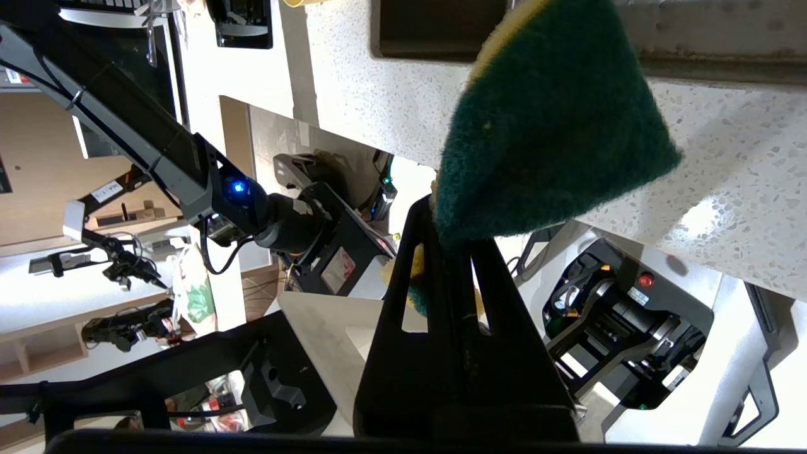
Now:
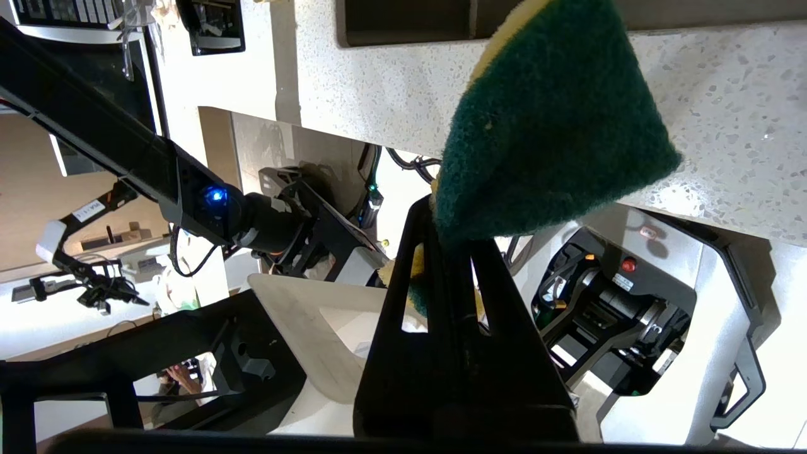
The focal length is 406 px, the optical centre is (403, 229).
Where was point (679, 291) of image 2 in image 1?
[696, 309]
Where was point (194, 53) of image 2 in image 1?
[219, 43]
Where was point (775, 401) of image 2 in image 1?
[786, 424]
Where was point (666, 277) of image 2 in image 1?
[683, 294]
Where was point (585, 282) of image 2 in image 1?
[599, 293]
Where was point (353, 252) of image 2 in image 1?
[373, 260]
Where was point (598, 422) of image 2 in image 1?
[603, 431]
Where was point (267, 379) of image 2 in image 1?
[297, 407]
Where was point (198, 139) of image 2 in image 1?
[218, 127]
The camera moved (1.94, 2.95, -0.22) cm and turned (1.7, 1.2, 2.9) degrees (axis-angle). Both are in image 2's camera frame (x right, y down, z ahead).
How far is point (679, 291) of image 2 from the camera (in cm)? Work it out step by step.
Same point in image 1: (696, 309)
Lens distortion: small
With the camera's turn undone = (696, 309) rotated by (-1.7, -1.2, -2.9) degrees = (689, 306)
Shift in y = 306 - 291 = 15 px
Pixels from centre = 306 - 229 = 77 px
Depth = (focal length * move down - pixels from centre * move ahead) / shift = (406 * 2.95 - 77 * (-0.22)) / 15 = (1197.7 - (-16.94)) / 15 = 1214.64 / 15 = 81.0 cm
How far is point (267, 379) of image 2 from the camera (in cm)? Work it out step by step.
Same point in image 1: (297, 407)
Lens distortion: small
With the camera's turn undone = (297, 407) rotated by (-1.7, -1.2, -2.9) degrees = (296, 428)
Shift in y = 428 - 379 = 49 px
Pixels from centre = 428 - 229 = 199 px
Depth = (focal length * move down - pixels from centre * move ahead) / shift = (406 * 2.95 - 199 * (-0.22)) / 49 = (1197.7 - (-43.78)) / 49 = 1241.48 / 49 = 25.3 cm
